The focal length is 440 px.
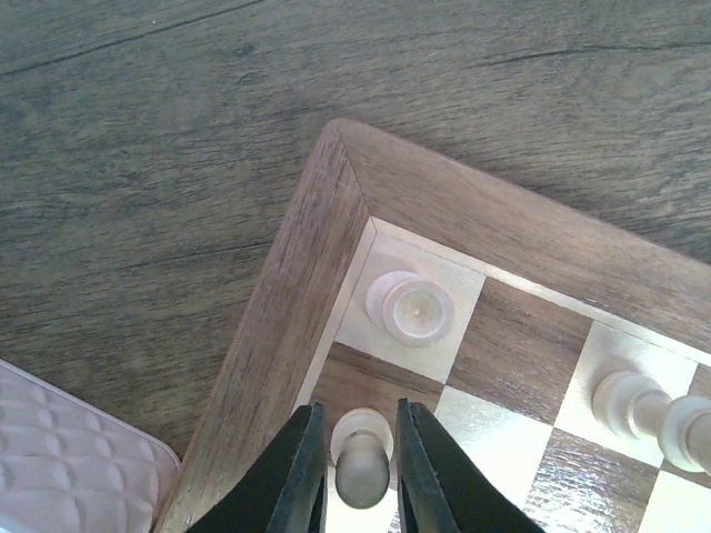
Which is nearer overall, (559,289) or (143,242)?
(559,289)

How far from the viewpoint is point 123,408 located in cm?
13.3

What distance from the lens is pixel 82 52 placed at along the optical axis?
136 mm

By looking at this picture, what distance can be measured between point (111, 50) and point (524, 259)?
0.141 m

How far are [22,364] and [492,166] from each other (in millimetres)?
159

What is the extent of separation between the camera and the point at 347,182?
11.2 centimetres

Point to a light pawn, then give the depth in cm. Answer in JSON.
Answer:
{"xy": [361, 455], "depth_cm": 8.7}

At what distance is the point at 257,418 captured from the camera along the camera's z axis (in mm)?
109

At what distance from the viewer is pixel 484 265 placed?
0.113 m

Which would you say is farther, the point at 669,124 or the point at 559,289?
the point at 669,124

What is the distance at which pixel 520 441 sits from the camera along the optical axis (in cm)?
11.2

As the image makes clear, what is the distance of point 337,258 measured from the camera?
0.366 ft

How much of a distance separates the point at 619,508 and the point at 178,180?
15.6 cm

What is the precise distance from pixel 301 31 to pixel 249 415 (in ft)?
0.384

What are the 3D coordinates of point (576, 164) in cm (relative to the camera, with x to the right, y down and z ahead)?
(7.0, -3.4, 14.0)

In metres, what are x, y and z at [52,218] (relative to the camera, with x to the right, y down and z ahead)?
(-0.096, -0.016, 0.134)

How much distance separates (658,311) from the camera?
114 mm
